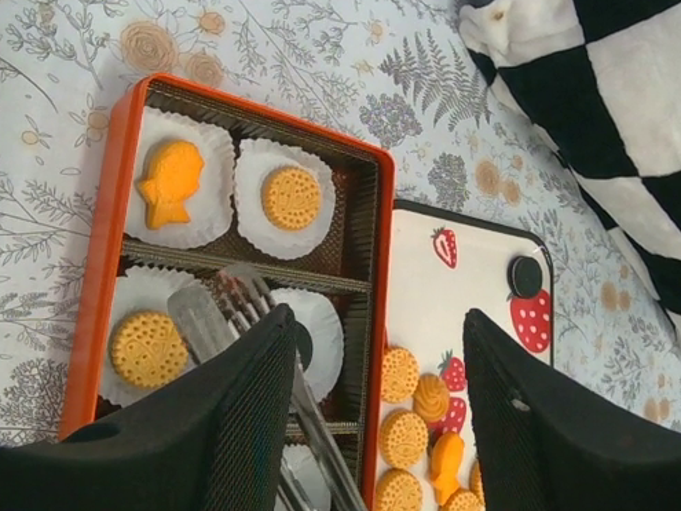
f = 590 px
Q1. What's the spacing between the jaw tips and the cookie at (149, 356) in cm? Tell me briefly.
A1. The cookie at (149, 356) is located 27.3 cm from the end effector's fingertips.

